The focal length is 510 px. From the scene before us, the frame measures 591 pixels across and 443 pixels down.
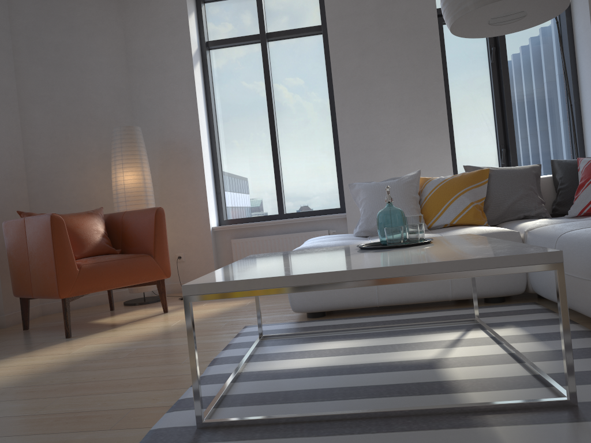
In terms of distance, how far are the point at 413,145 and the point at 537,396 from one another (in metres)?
3.42

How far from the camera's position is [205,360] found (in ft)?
7.69

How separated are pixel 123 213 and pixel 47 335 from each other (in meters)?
1.08

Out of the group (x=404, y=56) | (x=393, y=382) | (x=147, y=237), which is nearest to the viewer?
(x=393, y=382)

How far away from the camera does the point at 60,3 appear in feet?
15.1

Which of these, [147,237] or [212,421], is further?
[147,237]

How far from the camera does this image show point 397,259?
1.63 m

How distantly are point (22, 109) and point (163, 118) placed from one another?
46.9 inches

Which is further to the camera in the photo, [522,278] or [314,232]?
[314,232]

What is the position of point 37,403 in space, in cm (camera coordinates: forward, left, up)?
(197, 99, -70)

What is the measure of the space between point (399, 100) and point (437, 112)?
1.19ft

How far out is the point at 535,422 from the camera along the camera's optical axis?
1.34 meters

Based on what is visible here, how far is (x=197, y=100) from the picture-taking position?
4890mm

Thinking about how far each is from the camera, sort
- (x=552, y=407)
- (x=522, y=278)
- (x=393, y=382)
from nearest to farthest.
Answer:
(x=552, y=407) → (x=393, y=382) → (x=522, y=278)

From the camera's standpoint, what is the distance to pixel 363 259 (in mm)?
1750

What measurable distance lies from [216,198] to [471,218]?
2724mm

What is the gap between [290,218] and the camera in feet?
16.3

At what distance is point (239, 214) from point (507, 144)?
276 cm

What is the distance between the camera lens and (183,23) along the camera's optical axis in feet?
16.0

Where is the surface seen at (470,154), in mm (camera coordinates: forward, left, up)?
(5086, -1735, 662)

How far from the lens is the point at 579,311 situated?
2258mm

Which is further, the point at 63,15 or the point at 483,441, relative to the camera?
the point at 63,15

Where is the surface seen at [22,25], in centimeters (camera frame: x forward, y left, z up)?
(439, 234, 168)
